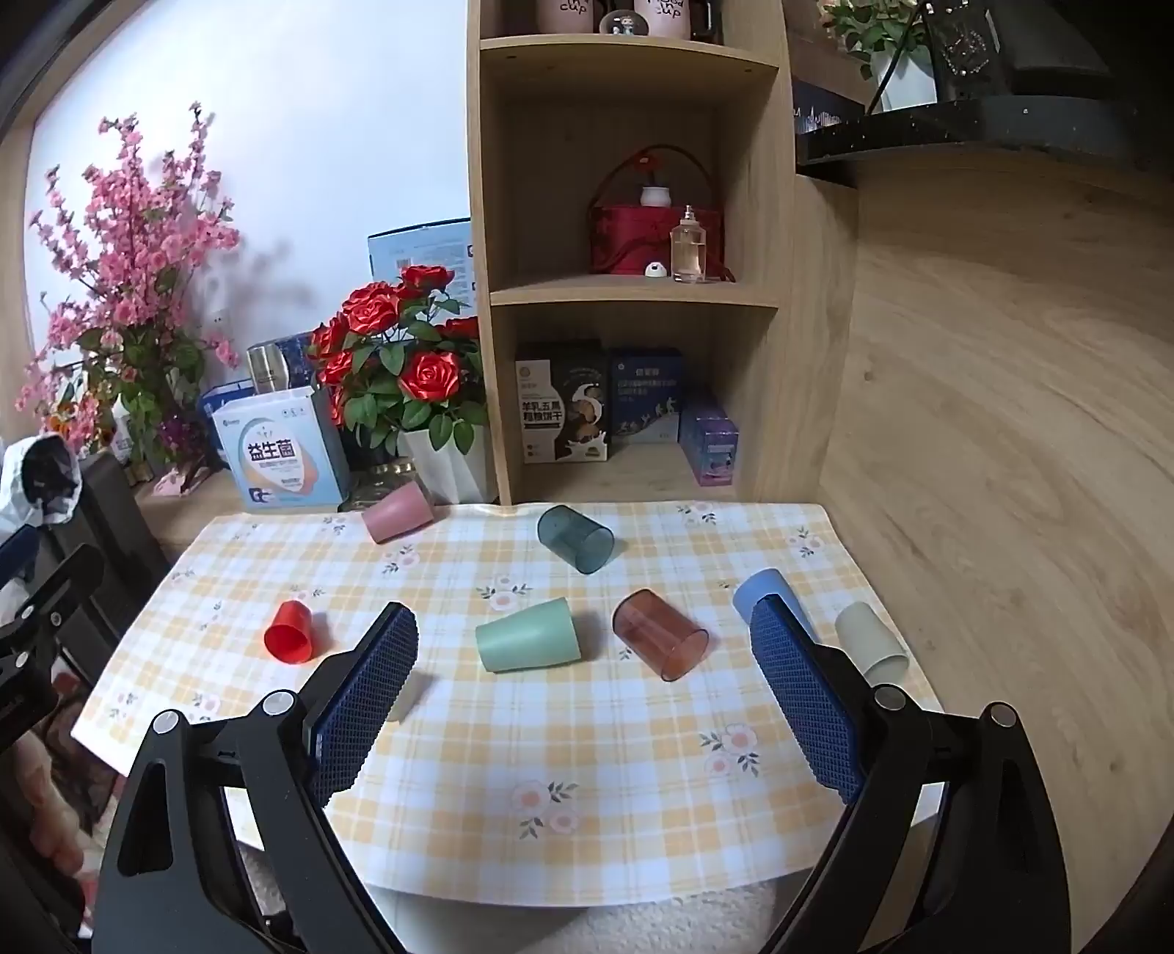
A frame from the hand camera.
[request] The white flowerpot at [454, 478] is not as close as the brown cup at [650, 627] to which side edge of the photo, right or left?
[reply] Right.
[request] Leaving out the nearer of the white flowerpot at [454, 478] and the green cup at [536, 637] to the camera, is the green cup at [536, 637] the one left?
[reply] No.
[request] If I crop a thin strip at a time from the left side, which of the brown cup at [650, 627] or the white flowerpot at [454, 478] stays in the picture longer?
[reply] The brown cup.
